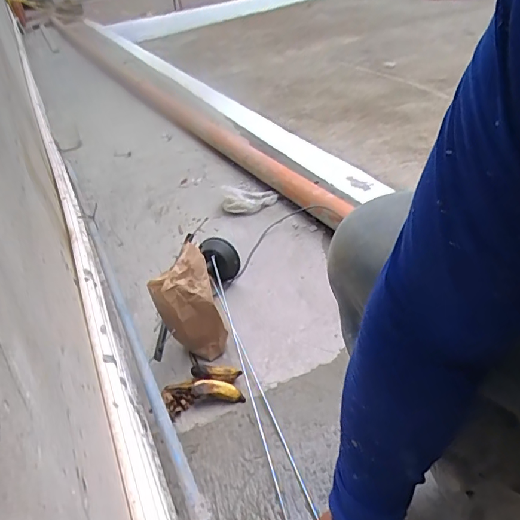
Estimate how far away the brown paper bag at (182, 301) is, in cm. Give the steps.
Endpoints: (184, 243), (219, 356)
Physical size ~ 24.5 cm
Apparent size = sqrt((219 - 184)**2 + (356 - 243)**2) = 118 px
Focal length ~ 450 px
Distance from the camera = focal length * physical size / apparent size = 450 * 24.5 / 118 = 93.4 cm
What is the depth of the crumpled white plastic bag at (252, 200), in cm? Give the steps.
Endpoints: (221, 192), (278, 198)
Physical size ~ 18.8 cm
Apparent size = sqrt((278 - 221)**2 + (198 - 192)**2) = 57 px
Distance from the camera = focal length * physical size / apparent size = 450 * 18.8 / 57 = 148.4 cm
